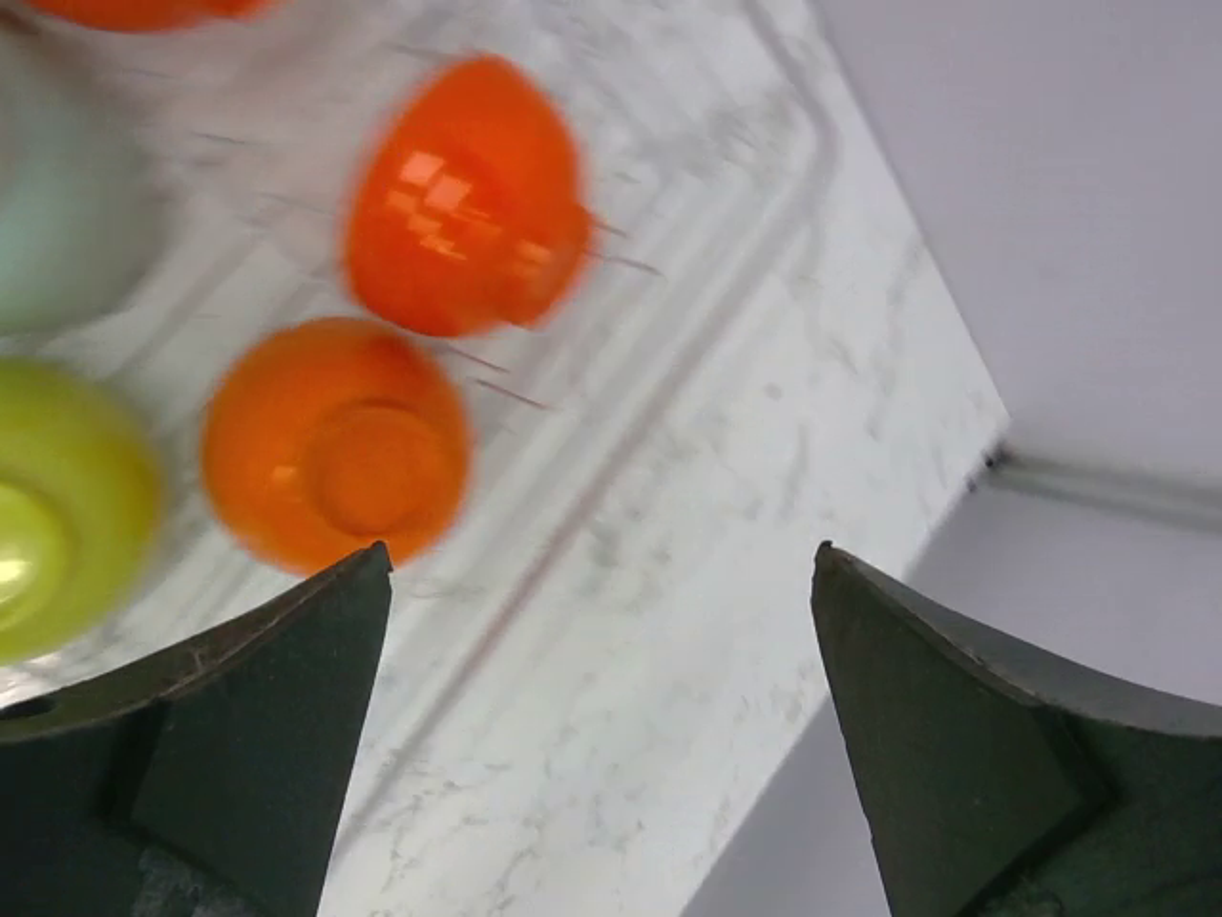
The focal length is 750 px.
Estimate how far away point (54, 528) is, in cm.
23.4
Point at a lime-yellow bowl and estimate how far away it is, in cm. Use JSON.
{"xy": [83, 482], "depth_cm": 24.4}
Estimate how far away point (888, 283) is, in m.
0.54
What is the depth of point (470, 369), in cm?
38.1
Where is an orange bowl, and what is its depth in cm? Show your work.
Location: (337, 438)
Opposite edges: (203, 462), (466, 425)
Span in pixels = √((466 − 203)² + (462 − 425)²) = 266 px
Actual span ≈ 10.3 cm
Distance = focal length × actual span / span in pixels = 750 × 10.3 / 266 = 29.0 cm
